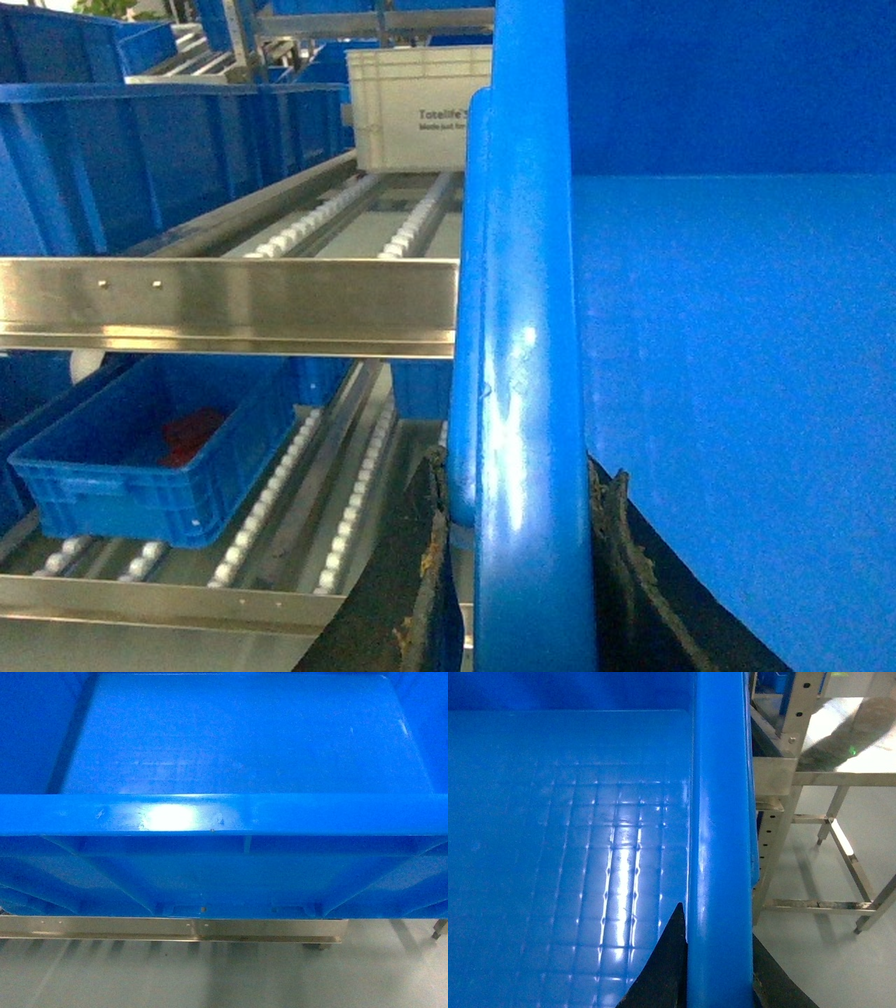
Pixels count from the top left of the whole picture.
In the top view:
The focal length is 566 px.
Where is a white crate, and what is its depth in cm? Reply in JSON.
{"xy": [419, 105], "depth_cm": 116.0}
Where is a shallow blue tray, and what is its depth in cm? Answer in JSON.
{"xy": [153, 455], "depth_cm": 108.2}
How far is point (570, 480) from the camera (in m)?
0.077
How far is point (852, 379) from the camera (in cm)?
24.2
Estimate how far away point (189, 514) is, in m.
0.901
